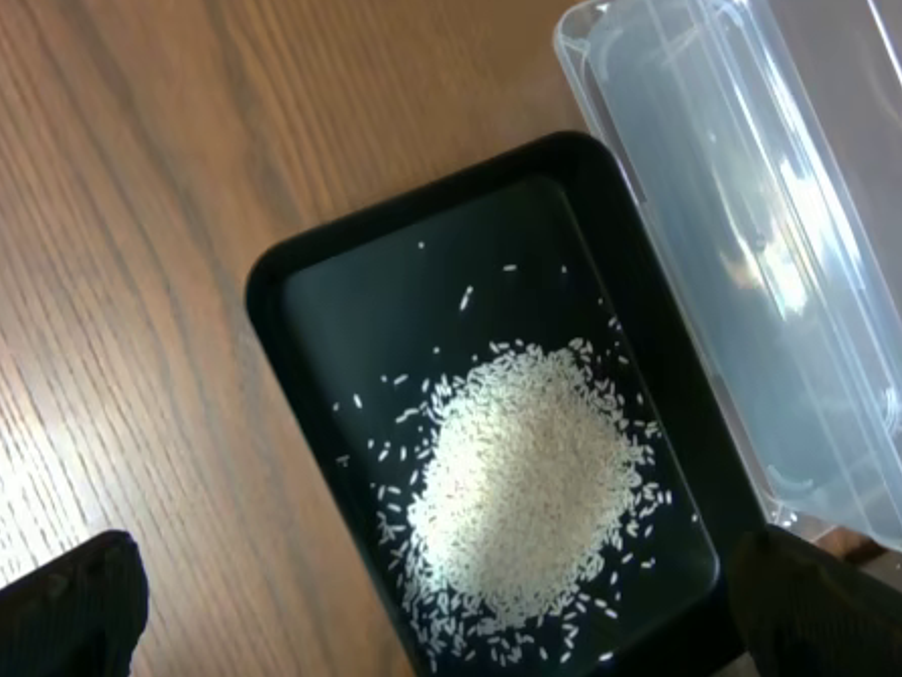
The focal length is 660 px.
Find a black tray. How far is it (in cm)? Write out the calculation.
Pixel: (358, 285)
Opposite edges: (345, 521), (702, 373)
Span in pixels = √((702 − 345)² + (521 − 373)²) = 386 px
Actual span ≈ 18.9 cm
Depth = focal length × actual span ÷ span in pixels = 660 × 18.9 ÷ 386 = 32.3 cm
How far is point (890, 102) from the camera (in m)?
0.327
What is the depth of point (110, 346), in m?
0.286
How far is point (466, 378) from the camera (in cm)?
32.6
